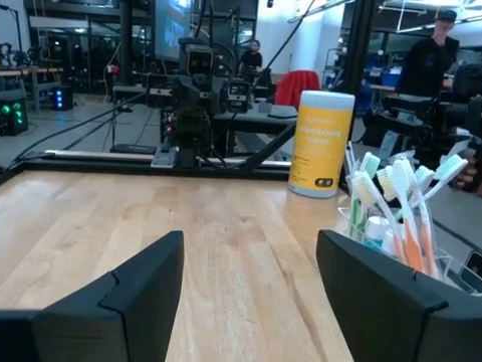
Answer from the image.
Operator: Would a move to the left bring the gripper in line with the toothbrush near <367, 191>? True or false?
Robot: False
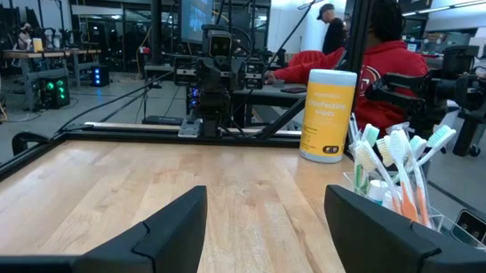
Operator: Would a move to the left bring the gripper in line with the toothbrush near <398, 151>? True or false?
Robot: False
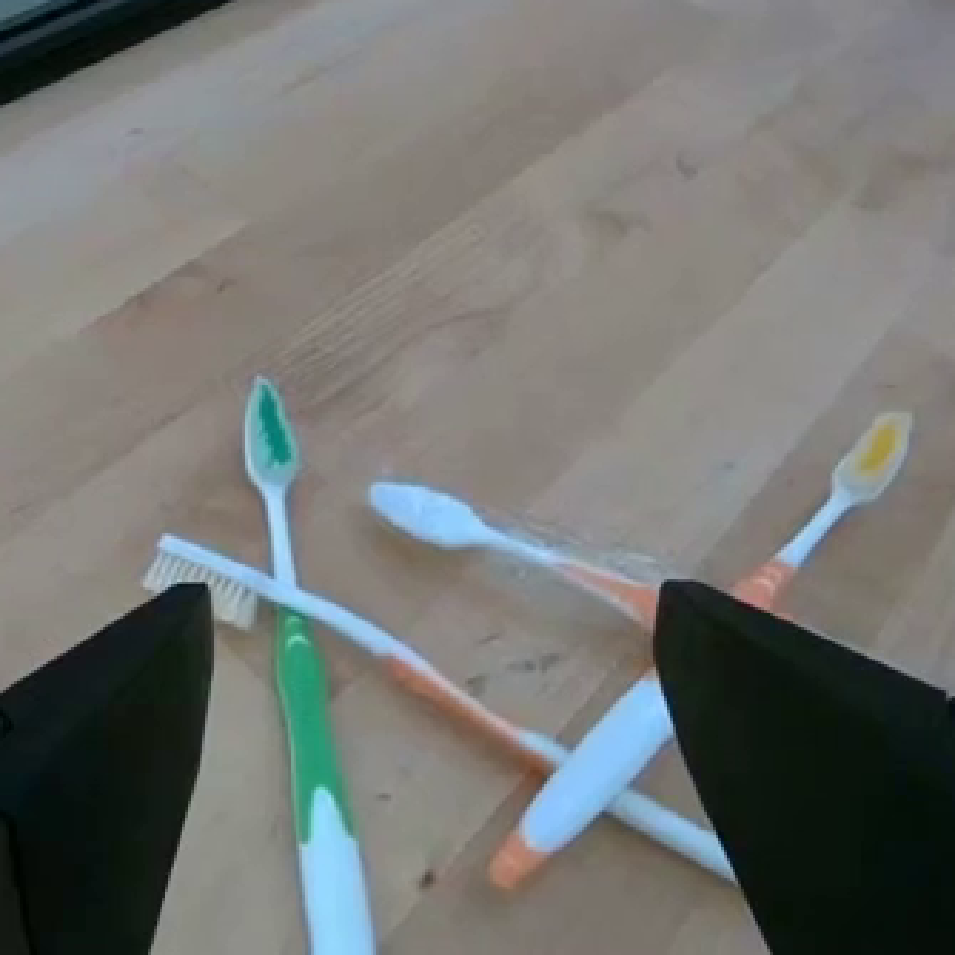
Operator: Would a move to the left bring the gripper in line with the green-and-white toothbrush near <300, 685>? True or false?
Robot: True
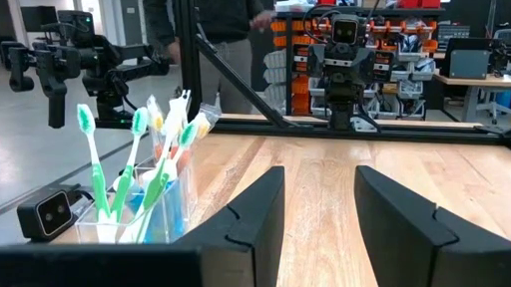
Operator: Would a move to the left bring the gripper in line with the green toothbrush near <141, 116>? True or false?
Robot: True
